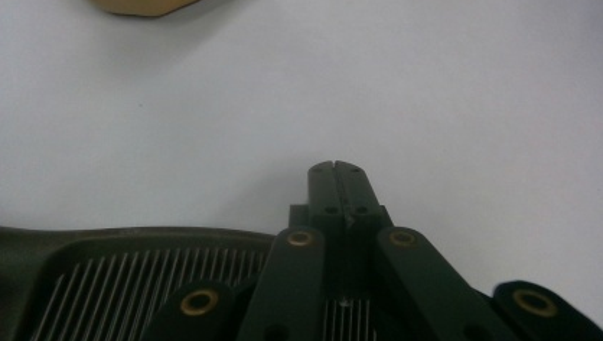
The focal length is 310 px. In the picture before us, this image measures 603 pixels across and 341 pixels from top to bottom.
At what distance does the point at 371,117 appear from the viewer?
0.14 m

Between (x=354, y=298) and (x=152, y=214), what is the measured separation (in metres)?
0.07

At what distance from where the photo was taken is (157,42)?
12.9 cm

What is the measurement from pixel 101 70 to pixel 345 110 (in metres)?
0.10

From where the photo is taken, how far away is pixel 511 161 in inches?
5.54

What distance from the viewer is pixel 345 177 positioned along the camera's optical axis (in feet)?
0.29

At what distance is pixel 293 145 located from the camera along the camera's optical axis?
0.12 meters

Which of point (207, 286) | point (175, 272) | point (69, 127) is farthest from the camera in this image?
point (69, 127)

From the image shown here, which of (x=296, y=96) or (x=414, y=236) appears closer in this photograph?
(x=414, y=236)

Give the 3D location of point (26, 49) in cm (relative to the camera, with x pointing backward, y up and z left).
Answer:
(-11.6, 4.5, 10.2)

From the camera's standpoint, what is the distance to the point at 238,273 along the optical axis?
0.08 metres

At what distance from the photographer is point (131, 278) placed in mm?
86

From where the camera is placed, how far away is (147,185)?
0.345 feet

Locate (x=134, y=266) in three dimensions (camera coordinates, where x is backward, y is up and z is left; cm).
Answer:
(-8.7, -2.7, 4.6)

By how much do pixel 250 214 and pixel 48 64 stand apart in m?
0.09

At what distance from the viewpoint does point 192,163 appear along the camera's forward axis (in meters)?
0.11

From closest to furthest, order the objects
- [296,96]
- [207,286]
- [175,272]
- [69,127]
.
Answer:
[207,286] → [175,272] → [69,127] → [296,96]

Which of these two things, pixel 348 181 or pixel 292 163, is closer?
pixel 348 181

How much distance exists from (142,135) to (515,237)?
150mm

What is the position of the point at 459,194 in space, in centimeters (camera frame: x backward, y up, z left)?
(-12.8, -1.0, -6.5)

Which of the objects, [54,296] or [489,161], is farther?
[489,161]

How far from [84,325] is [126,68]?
0.296ft

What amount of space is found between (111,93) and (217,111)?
1.53 inches
